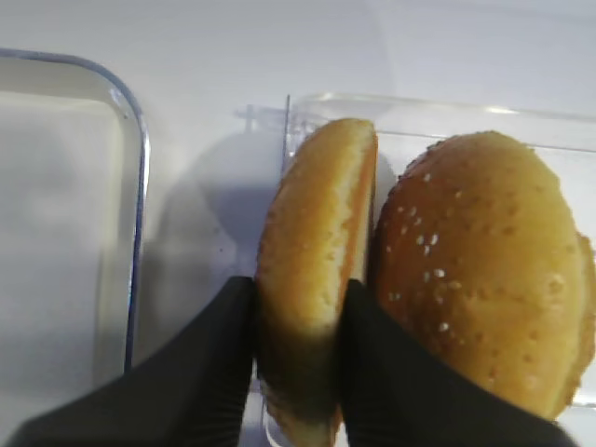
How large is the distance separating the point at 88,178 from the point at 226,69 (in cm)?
7.2

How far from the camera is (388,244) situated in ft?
0.431

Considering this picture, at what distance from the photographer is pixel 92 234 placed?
0.612ft

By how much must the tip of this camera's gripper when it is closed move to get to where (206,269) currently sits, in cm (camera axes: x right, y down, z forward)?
(-3.9, 0.0, 6.9)

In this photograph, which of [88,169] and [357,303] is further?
[88,169]

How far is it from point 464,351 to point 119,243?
14.1 cm

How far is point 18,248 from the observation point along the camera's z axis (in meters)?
0.185

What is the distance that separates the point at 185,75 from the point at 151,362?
13.8 centimetres

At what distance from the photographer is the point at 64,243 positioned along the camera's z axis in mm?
186

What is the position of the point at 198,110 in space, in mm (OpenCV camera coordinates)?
(-42, -41, 187)

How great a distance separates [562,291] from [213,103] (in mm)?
143

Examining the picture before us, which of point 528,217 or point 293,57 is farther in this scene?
point 293,57

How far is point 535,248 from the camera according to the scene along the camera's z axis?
3.84 inches

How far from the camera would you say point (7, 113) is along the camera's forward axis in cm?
18.2

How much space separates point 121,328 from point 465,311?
0.468 feet

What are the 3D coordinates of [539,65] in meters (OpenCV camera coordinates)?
(0.101, -0.061, 0.195)

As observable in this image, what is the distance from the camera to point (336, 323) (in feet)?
0.329

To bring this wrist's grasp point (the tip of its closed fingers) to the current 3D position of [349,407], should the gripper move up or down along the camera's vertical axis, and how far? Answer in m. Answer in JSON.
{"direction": "down", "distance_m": 0.018}

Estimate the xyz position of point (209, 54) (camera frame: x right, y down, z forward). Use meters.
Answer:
(-0.037, -0.063, 0.186)

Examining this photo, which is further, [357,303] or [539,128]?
[539,128]

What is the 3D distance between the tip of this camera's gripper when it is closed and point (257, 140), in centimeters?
8.8

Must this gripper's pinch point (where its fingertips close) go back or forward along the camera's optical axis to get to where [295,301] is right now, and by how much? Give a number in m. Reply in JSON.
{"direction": "back", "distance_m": 0.024}

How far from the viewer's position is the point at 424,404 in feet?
0.209

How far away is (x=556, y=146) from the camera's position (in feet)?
0.645

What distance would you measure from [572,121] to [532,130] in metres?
0.018
